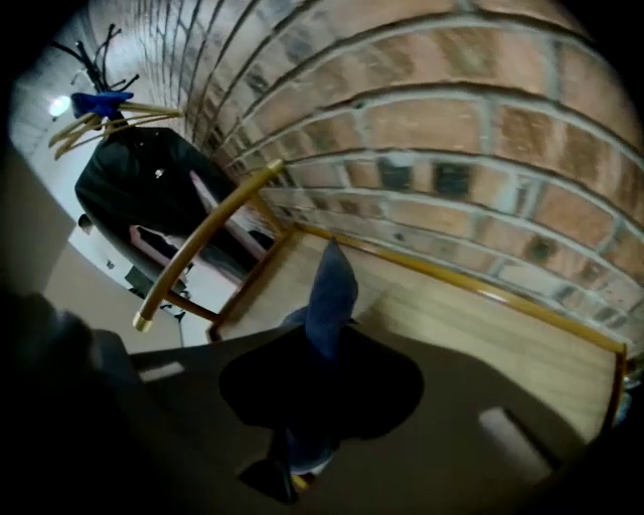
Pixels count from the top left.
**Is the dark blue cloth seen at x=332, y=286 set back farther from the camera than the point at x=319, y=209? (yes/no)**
no

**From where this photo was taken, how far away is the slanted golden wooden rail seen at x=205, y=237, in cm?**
The distance between the lens and the slanted golden wooden rail seen at x=205, y=237 is 20.9 centimeters.

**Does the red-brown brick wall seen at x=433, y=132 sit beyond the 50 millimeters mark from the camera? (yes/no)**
yes

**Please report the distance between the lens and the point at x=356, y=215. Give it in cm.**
The depth of the point at x=356, y=215 is 29.8 centimeters.

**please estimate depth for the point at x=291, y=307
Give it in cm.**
The point at x=291, y=307 is at a depth of 23.1 centimeters.

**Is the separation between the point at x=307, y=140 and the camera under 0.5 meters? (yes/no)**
yes

